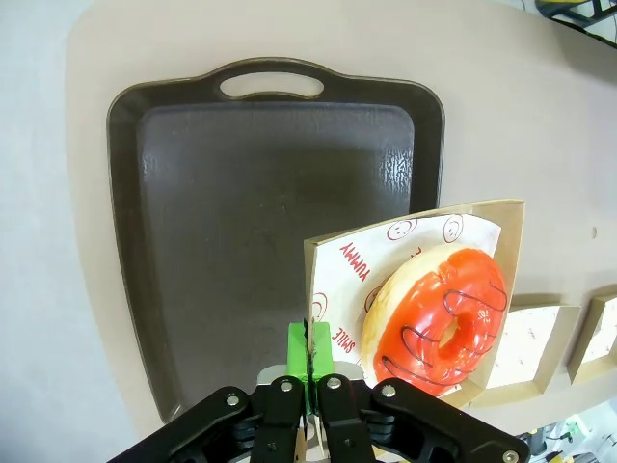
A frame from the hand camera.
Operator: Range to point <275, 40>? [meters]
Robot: approximately 0.266 m
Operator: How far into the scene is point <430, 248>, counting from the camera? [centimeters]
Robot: approximately 15.7 cm
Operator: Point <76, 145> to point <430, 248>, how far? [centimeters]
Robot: approximately 32.5 cm
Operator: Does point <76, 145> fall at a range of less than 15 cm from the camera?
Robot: no
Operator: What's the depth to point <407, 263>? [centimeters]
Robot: approximately 15.3 cm
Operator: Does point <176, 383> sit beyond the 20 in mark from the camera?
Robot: no
